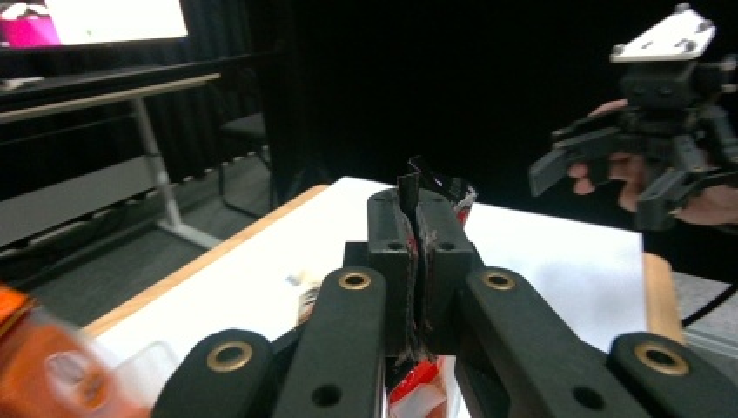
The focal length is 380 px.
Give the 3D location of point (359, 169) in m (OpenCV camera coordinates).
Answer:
(-0.040, -0.164, 1.558)

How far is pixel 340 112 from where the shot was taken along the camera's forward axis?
4.900 ft

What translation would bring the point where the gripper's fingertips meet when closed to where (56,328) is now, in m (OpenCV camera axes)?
(-0.187, 0.060, 0.100)

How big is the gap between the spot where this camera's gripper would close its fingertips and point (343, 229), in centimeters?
47.2

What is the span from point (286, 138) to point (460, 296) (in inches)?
63.56

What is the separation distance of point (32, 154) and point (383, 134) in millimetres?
1451

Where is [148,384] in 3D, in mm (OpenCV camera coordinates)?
(-157, 124, 268)

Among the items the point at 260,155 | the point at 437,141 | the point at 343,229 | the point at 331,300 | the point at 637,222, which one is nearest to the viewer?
the point at 331,300

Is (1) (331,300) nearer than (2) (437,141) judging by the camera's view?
Yes

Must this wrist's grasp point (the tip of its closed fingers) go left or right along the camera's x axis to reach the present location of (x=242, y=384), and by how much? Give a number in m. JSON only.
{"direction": "left", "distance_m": 0.027}

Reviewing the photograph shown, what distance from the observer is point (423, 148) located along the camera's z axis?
1.34m

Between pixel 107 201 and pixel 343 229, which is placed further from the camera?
pixel 107 201

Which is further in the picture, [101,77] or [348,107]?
[348,107]

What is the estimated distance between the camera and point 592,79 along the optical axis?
0.98 m

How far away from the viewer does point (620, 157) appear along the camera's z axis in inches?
13.46

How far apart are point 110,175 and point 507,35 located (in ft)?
5.31

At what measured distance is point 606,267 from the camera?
47.3 cm

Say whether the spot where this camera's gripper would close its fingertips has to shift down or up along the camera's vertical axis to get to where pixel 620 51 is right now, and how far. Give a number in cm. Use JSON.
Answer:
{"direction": "up", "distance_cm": 13.0}

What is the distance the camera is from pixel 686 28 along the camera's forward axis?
26.5 centimetres

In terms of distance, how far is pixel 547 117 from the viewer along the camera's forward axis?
107.2 cm

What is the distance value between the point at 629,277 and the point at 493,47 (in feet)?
2.77

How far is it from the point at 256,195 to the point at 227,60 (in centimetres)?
98.6

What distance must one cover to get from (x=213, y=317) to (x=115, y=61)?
6.011 feet

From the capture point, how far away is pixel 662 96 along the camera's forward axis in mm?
279

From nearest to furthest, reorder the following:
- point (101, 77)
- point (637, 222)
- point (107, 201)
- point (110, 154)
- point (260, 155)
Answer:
1. point (637, 222)
2. point (101, 77)
3. point (107, 201)
4. point (110, 154)
5. point (260, 155)

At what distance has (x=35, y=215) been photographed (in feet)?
4.66

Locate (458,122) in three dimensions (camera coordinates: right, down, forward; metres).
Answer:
(0.291, -0.283, 1.229)
